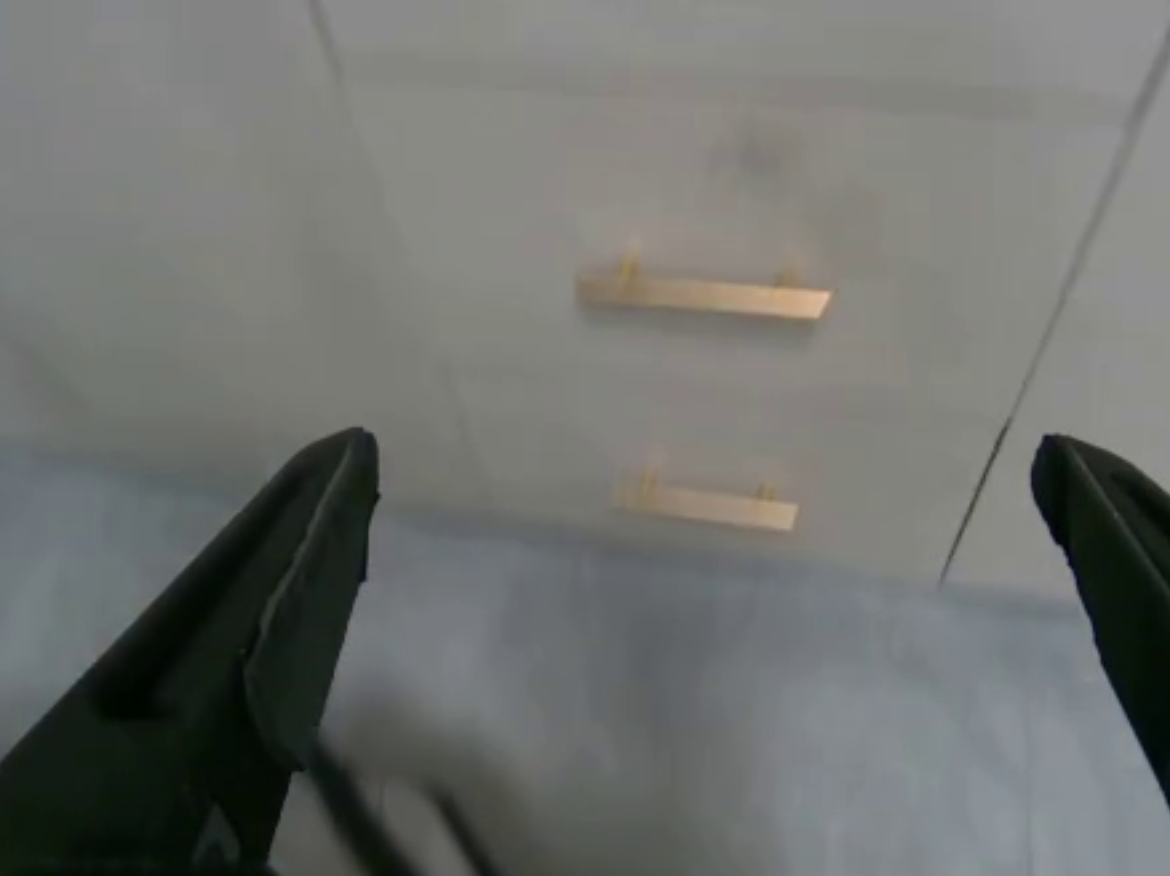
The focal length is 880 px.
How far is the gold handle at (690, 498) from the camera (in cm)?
72.8
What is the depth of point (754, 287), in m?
0.52
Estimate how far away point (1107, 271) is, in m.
0.46
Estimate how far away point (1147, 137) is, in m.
0.40
